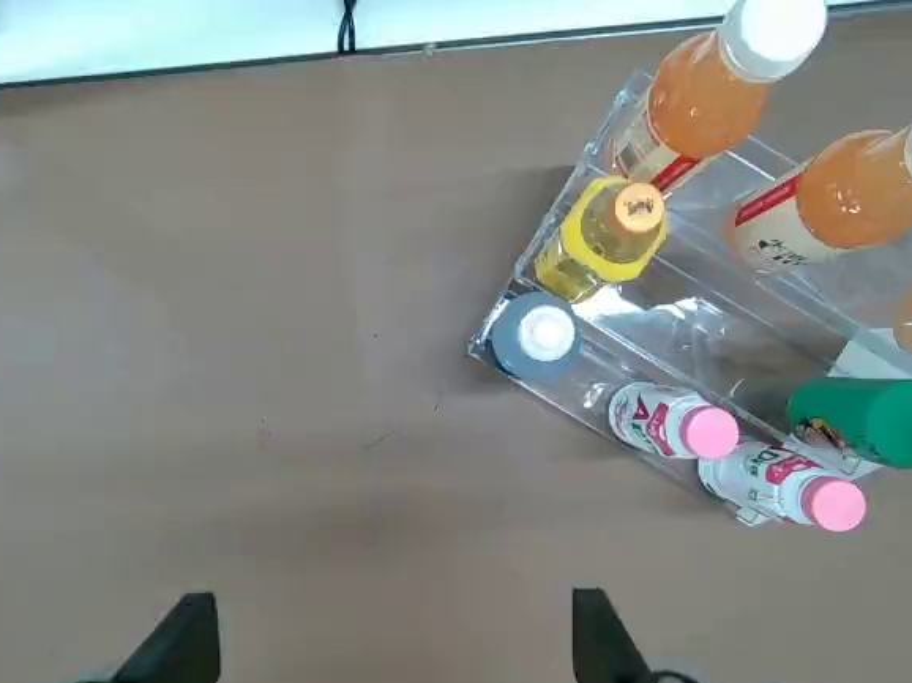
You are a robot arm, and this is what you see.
Q1. which way to nudge the arm for the green bottle near (876, 418), left or right
A1. Confirmed: right.

Q2. By how much should the gripper move forward to bring its tips level with the green bottle near (876, 418)? No need to be exact.
A2. Around 28 cm to go.

